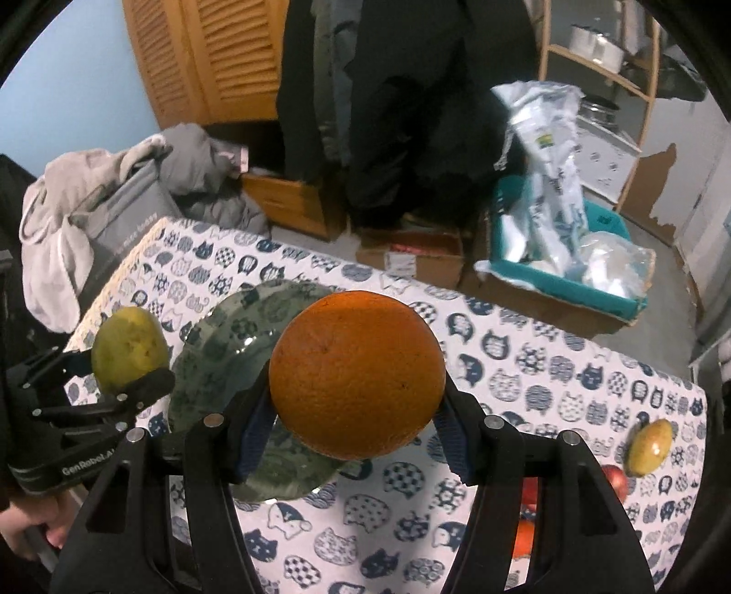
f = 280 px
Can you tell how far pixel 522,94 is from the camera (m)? Approximately 0.277 m.
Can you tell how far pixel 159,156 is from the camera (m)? Approximately 0.558 m.
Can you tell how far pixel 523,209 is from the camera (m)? Approximately 0.428 m.
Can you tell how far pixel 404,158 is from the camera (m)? Approximately 0.478 m.
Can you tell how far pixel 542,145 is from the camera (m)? Approximately 0.311 m.
